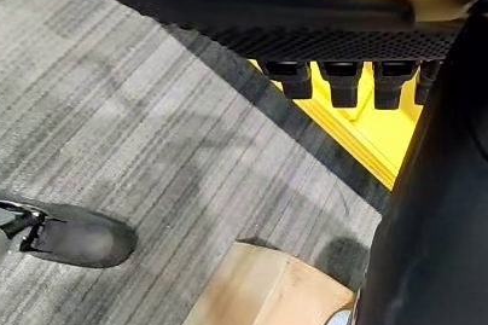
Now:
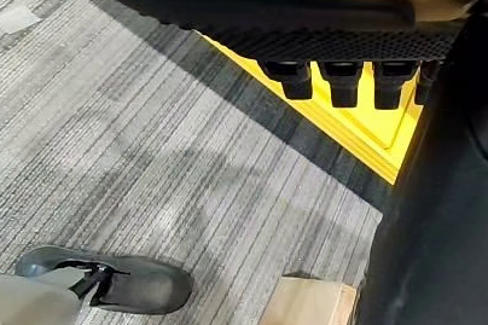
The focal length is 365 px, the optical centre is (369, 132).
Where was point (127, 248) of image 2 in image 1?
[67, 196]
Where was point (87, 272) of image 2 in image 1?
[18, 215]
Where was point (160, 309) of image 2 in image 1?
[98, 263]
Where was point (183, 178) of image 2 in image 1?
[134, 129]
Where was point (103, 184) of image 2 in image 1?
[44, 126]
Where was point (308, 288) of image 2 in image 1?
[258, 254]
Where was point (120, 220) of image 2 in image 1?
[60, 166]
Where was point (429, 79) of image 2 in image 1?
on the gripper
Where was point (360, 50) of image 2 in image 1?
on the gripper
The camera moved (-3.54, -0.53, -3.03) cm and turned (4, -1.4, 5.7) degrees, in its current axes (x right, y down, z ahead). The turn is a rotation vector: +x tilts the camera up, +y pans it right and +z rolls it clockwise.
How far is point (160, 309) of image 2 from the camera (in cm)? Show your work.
Match in image 1: (98, 263)
Lens distortion: small
Corrected for the turn = (98, 263) rotated by (-4, 1.4, -5.7) degrees = (119, 316)
Parallax in x = 119 - 160 = -41 px
Pixels from centre = 119 - 369 = -250 px
Depth = (focal length * move right - pixels from centre * move ahead) / parallax = (365 * (-3.54) - (-250) * (-3.03)) / (-41) = (-1292.1 - 757.5) / (-41) = -2049.6 / (-41) = 50.0 cm
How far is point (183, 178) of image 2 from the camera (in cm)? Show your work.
Match in image 1: (134, 129)
Lens distortion: small
Corrected for the turn = (134, 129) rotated by (-4, 1.4, -5.7) degrees = (148, 177)
Parallax in x = 148 - 183 = -35 px
Pixels from centre = 148 - 369 = -221 px
Depth = (focal length * move right - pixels from centre * move ahead) / parallax = (365 * (-3.54) - (-221) * (-3.03)) / (-35) = (-1292.1 - 669.63) / (-35) = -1961.73 / (-35) = 56.0 cm
